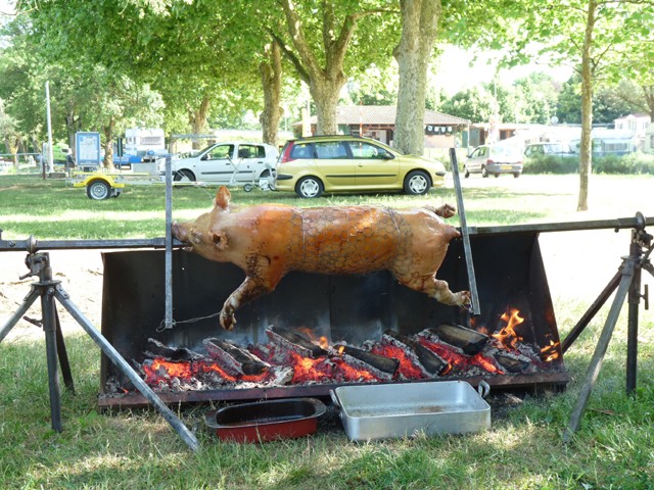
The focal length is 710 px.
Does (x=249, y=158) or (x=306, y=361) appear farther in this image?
(x=249, y=158)

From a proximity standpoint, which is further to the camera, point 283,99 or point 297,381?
point 283,99

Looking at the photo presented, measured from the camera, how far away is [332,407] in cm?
418

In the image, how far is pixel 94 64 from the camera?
21.8 m

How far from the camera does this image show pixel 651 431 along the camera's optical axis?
3.63 meters

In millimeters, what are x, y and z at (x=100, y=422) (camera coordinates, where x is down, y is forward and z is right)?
(972, 3889, -1241)

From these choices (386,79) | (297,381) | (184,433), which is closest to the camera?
(184,433)

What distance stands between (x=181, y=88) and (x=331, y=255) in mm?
26213

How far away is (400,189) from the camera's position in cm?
1939

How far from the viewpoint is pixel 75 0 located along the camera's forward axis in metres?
18.6

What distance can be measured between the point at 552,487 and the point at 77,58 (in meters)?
21.6

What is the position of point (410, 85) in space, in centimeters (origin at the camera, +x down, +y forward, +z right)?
(-403, 1788, 210)

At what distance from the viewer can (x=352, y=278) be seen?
188 inches

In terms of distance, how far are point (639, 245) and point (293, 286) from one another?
2.14 metres

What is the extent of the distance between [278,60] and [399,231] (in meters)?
23.6

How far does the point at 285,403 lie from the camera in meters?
3.98

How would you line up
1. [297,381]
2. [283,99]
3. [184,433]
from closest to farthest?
[184,433], [297,381], [283,99]

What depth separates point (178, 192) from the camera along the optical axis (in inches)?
883

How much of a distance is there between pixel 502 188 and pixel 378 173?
597 cm

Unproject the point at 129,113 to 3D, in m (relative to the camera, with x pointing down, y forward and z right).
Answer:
(-8.48, 45.81, -12.77)

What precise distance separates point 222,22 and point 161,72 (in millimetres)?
2938

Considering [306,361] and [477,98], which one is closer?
[306,361]

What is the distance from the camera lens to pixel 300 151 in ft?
63.0
